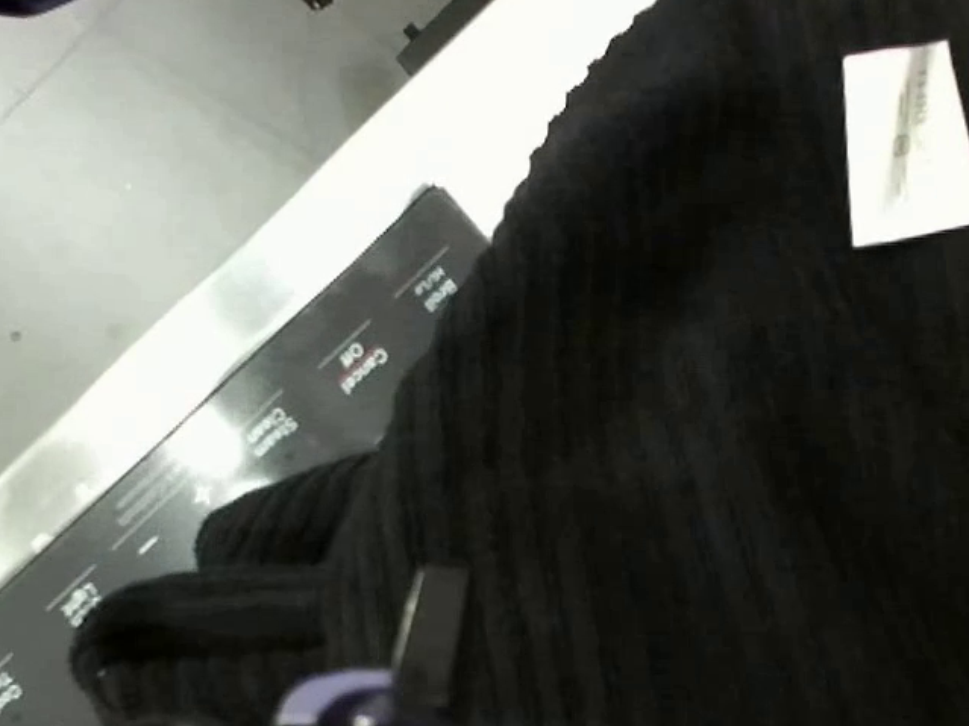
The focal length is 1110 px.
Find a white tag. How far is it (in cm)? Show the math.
Position in the image: (913, 165)
Opposite edges: (884, 48), (920, 236)
Span in pixels = √((920 - 884)² + (236 - 48)²) = 191 px
Real span ≈ 4.0 cm
Depth = focal length × real span / span in pixels = 1110 × 4.0 / 191 = 23.2 cm
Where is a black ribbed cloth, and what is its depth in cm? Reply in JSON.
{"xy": [786, 499], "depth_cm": 20.6}
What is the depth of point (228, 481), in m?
0.323
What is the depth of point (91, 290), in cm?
121.4
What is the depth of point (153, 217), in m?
1.202
